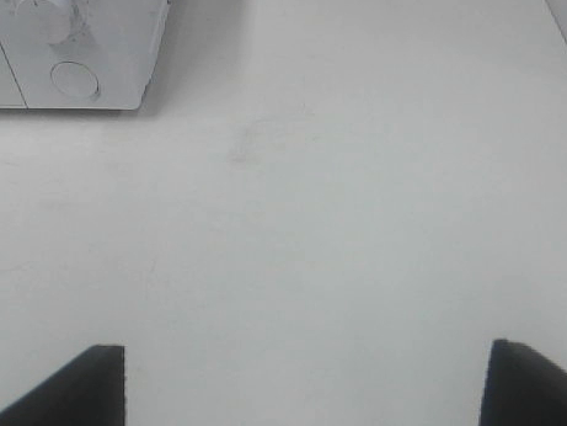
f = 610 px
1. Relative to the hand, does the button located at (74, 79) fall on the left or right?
left
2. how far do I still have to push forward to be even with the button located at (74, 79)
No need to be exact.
40 cm
